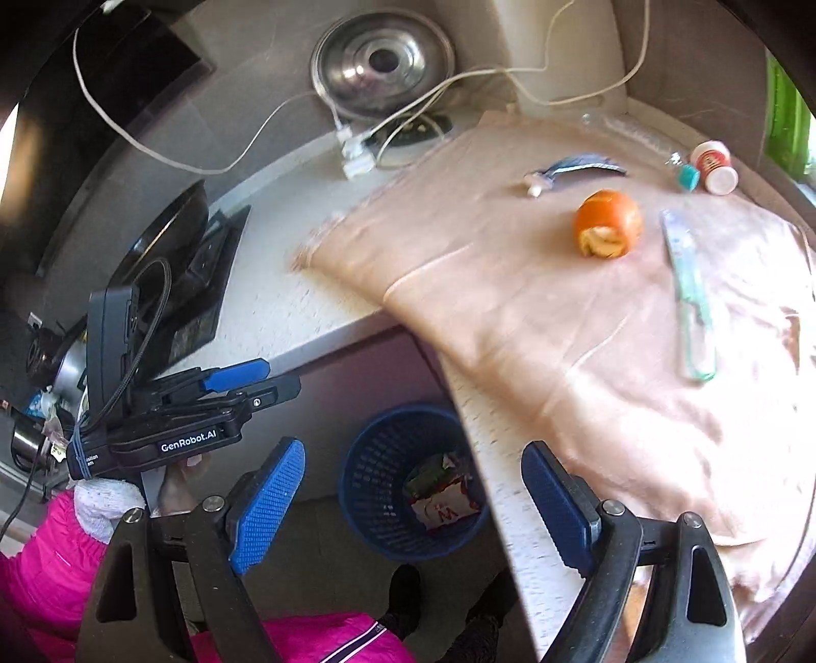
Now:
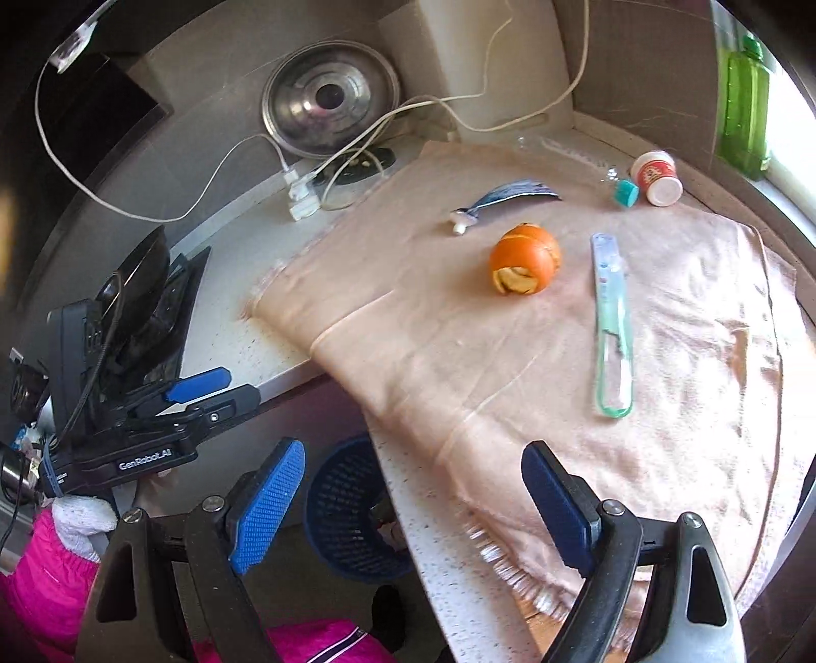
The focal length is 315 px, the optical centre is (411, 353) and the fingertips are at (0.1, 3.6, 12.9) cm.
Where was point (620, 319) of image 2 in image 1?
[698, 290]
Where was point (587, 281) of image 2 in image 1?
[662, 253]
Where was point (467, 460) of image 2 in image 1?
[573, 415]
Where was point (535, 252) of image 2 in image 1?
[621, 216]
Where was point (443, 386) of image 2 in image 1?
[539, 339]
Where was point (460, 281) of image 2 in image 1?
[542, 240]
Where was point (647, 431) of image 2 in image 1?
[727, 398]
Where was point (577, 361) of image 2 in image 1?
[664, 326]
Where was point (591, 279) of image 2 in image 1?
[666, 252]
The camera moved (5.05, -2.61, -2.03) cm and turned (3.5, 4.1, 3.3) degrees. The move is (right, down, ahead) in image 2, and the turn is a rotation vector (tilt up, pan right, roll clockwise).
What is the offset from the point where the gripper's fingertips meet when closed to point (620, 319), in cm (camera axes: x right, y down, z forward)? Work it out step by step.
In image 1: (698, 290)
Lens distortion: too large to triangulate
Depth ≈ 21.9 cm
Right of the camera ≈ 17.4 cm
Down from the camera ≈ -2.9 cm
From the fingertips = (right, down, depth) - fingertips = (17.4, -2.9, 21.9) - (0.1, 3.6, 12.9) = (17.3, -6.5, 9.0) cm
Would the fingertips close on that exact spot? no
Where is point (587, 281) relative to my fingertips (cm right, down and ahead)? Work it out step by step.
In image 1: (662, 253)
Lens distortion: too large to triangulate
Depth ≈ 25.8 cm
Right of the camera ≈ 16.6 cm
Down from the camera ≈ -6.9 cm
From the fingertips = (right, down, depth) - fingertips = (16.6, -6.9, 25.8) - (0.1, 3.6, 12.9) = (16.5, -10.5, 12.9) cm
Would the fingertips close on that exact spot? no
